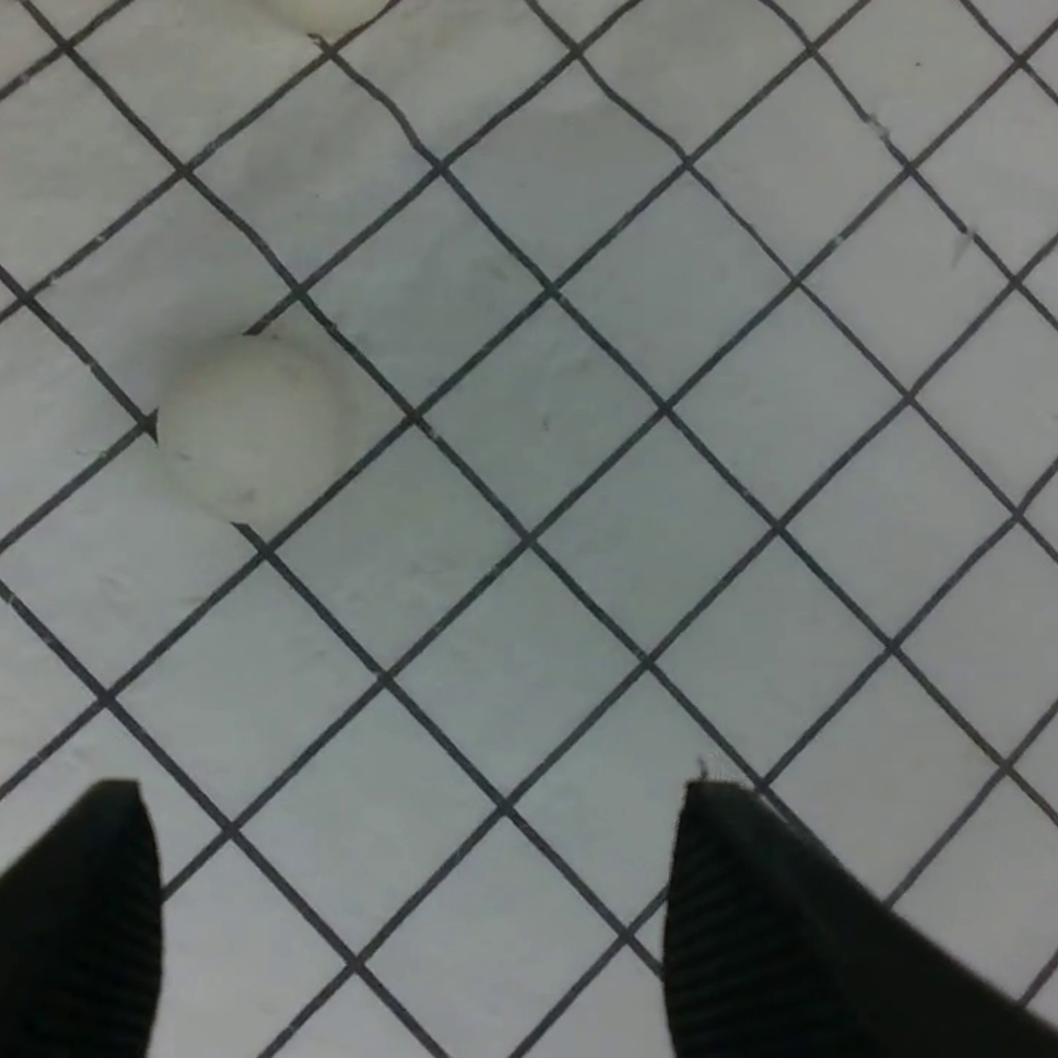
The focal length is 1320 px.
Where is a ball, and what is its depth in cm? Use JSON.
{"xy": [252, 413], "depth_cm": 26.5}
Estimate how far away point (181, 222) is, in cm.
30.7
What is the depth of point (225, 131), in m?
0.313
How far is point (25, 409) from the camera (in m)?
0.294
